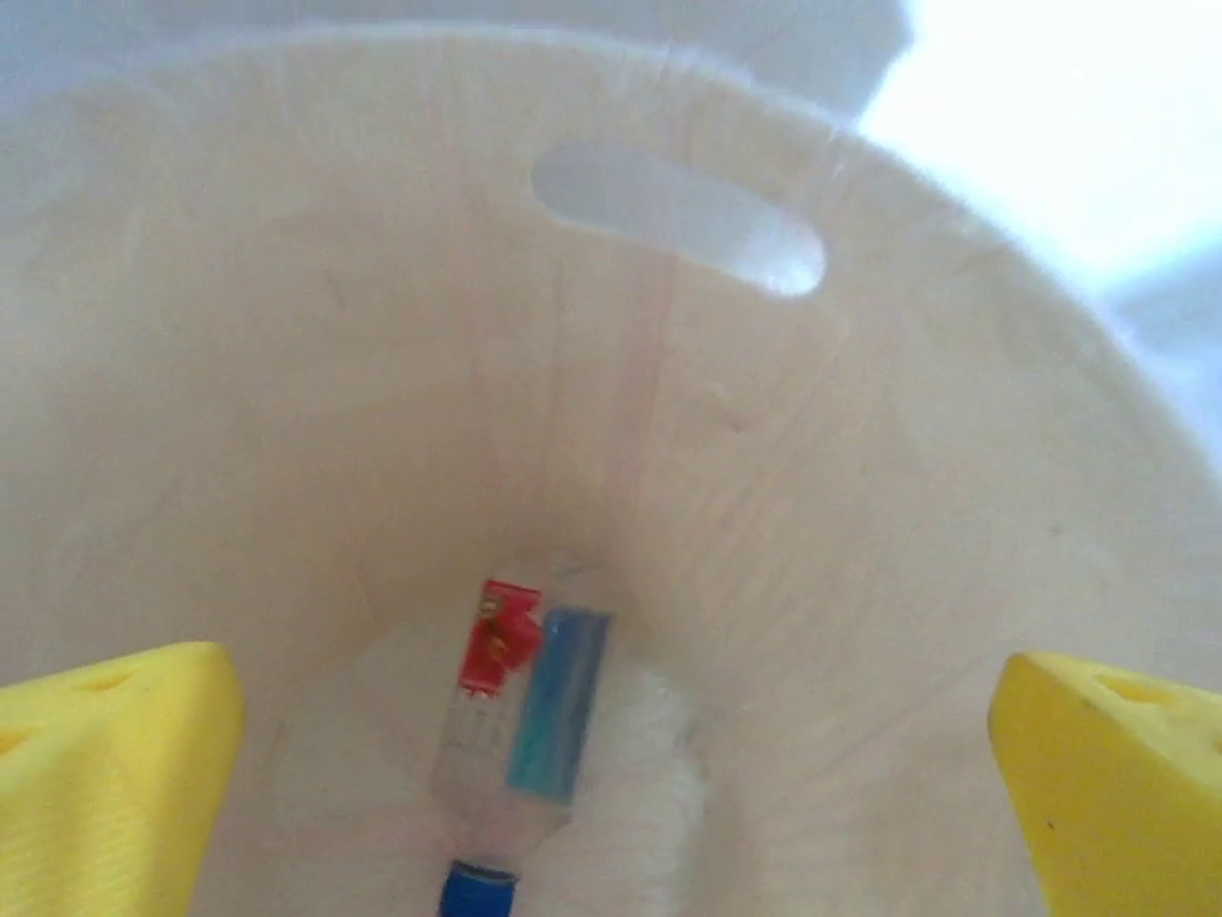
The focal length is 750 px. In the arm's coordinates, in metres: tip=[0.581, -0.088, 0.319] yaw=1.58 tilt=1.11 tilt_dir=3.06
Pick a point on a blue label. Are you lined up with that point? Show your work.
Blue label: pixel (545, 759)
Where the gripper would land if lowered vertically: (499, 874)
Gap right in the picture ≈ 0.016 m
Gap up in the picture ≈ 0.049 m
Picture right, in the arm's axes = (cos(yaw), sin(yaw)) = (cos(1.58), sin(1.58)) = (-0.009, 1.000)
Picture up, in the arm's axes = (-sin(yaw), cos(yaw)) = (-1.000, -0.009)
Move = gap right × picture right + gap up × picture up = 0.016 × (-0.009, 1.000) + 0.049 × (-1.000, -0.009) = (-0.049, 0.016) m
Target = tip + move = (0.581, -0.088) + (-0.049, 0.016) = (0.532, -0.072) m
Distance to move = √((-0.049)² + 0.016²) = 0.052 m
Lined up (within 0.02 m)? 0.052 ≥ 0.02, so no
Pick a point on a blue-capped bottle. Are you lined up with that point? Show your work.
Blue-capped bottle: pixel (527, 677)
Where the gripper would land if lowered vertically: (499, 874)
Gap right in the picture ≈ 0.005 m
Gap up in the picture ≈ 0.084 m
Picture right, in the arm's axes = (cos(yaw), sin(yaw)) = (cos(1.58), sin(1.58)) = (-0.009, 1.000)
Picture up, in the arm's axes = (-sin(yaw), cos(yaw)) = (-1.000, -0.009)
Move = gap right × picture right + gap up × picture up = 0.005 × (-0.009, 1.000) + 0.084 × (-1.000, -0.009) = (-0.084, 0.004) m
Target = tip + move = (0.581, -0.088) + (-0.084, 0.004) = (0.497, -0.084) m
Distance to move = √((-0.084)² + 0.004²) = 0.084 m
Lined up (within 0.02 m)? 0.084 ≥ 0.02, so no
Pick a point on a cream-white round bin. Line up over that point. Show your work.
Cream-white round bin: pixel (319, 371)
Where the gripper would land if lowered vertically: (499, 874)
Gap right in the picture ≈ -0.080 m
Gap up in the picture ≈ 0.128 m
Picture right, in the arm's axes = (cos(yaw), sin(yaw)) = (cos(1.58), sin(1.58)) = (-0.009, 1.000)
Picture up, in the arm's axes = (-sin(yaw), cos(yaw)) = (-1.000, -0.009)
Move = gap right × picture right + gap up × picture up = -0.080 × (-0.009, 1.000) + 0.128 × (-1.000, -0.009) = (-0.127, -0.081) m
Target = tip + move = (0.581, -0.088) + (-0.127, -0.081) = (0.454, -0.169) m
Distance to move = √((-0.127)² + (-0.081)²) = 0.151 m
Already lined up (within 0.02 m)? 0.151 ≥ 0.02, so no
